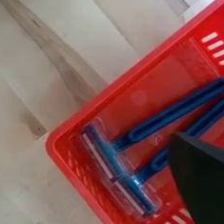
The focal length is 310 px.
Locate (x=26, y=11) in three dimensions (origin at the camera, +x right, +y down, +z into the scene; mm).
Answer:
(-62, -72, 215)

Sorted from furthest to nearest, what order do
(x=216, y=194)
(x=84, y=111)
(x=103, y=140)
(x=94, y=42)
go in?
1. (x=94, y=42)
2. (x=103, y=140)
3. (x=84, y=111)
4. (x=216, y=194)

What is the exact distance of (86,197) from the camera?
0.165m

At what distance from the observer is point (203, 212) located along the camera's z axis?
0.103 m

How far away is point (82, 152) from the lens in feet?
0.698

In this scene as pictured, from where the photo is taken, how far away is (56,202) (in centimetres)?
21.5

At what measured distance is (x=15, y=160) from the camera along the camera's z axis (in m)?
0.209

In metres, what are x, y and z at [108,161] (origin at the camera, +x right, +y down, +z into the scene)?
(-0.003, 0.031, 0.204)

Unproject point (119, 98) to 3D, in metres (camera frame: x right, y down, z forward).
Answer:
(0.004, -0.010, 0.228)

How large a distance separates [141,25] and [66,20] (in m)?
0.057

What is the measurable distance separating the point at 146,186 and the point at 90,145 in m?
0.053

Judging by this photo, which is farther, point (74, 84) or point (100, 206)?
point (74, 84)

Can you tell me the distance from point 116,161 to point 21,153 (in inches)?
2.56

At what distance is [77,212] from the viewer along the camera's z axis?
8.62 inches

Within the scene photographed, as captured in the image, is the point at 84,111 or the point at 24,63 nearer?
the point at 84,111

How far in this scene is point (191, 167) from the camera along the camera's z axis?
0.109m

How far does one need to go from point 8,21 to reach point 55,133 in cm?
10.1

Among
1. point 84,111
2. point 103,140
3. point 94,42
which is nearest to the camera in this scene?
point 84,111

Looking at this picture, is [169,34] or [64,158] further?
[169,34]

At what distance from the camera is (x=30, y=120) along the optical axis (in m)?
0.213

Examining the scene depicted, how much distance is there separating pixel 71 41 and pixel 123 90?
51mm

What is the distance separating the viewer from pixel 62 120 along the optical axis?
8.62 inches

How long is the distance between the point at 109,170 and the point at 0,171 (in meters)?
0.074
